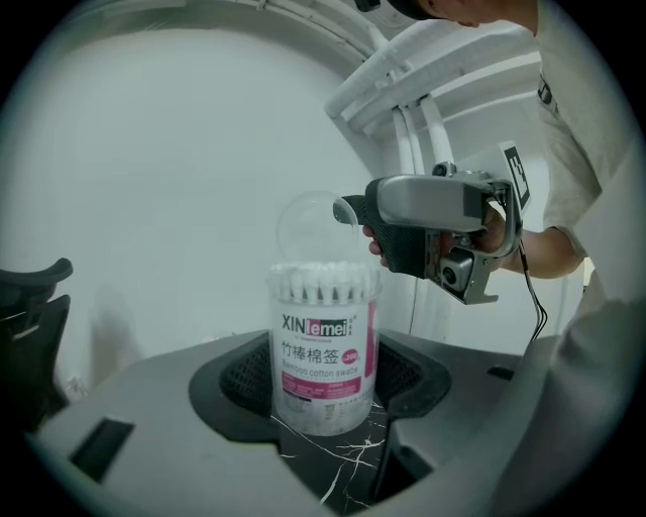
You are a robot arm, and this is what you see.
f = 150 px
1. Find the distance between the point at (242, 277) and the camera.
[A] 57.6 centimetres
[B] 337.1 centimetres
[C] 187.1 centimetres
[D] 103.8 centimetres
A
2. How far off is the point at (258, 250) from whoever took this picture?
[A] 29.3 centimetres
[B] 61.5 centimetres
B
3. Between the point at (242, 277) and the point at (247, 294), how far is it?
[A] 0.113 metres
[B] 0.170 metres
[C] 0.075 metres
C
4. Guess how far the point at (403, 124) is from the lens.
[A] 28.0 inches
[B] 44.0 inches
A
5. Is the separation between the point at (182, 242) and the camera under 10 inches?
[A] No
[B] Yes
A
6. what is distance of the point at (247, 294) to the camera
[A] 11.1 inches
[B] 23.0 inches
B
